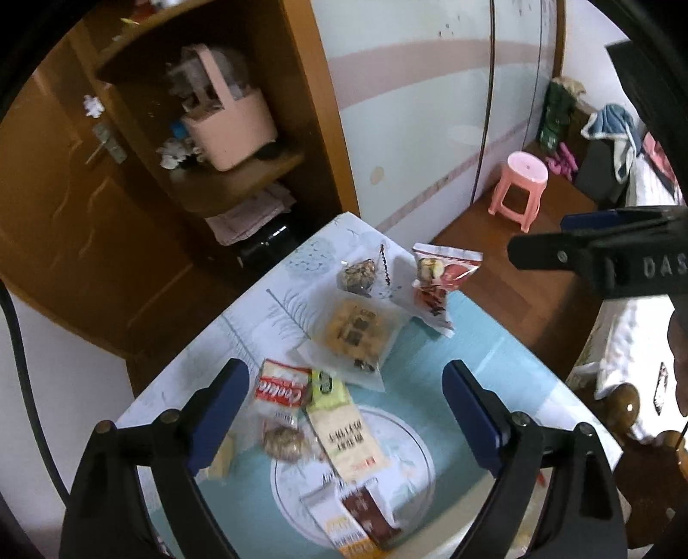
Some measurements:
**Estimate depth: the point at (219, 482).**
27.2 centimeters

**Can you tell me which is farther away, the point at (552, 241) or the brown packet located at (370, 516)? If it isn't there, say 'null'.**
the brown packet located at (370, 516)

**Give the pixel coordinates of the red cookie packet. If it isn't there, say 'null'.**
(281, 389)

**Give a pixel on a red-and-white bag, and its distance along the optical axis in cm. If it isn't there, say 'null'.**
(434, 279), 29.1 centimeters

